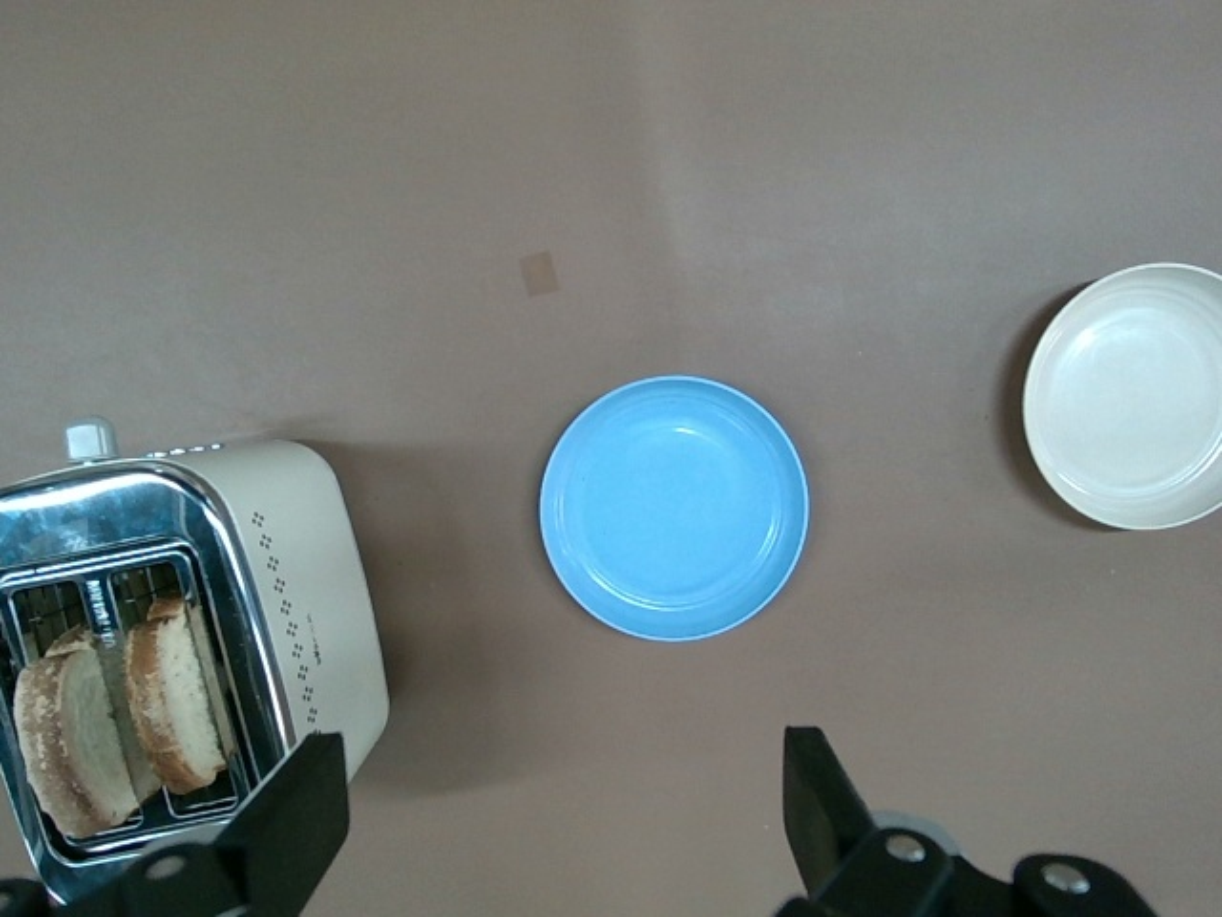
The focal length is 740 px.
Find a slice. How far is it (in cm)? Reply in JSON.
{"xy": [62, 702], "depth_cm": 35.6}
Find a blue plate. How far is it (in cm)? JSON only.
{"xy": [676, 505], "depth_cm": 56.3}
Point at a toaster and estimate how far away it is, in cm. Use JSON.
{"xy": [235, 530], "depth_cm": 39.6}
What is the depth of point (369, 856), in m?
0.60
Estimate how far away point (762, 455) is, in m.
0.56
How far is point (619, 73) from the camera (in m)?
0.54
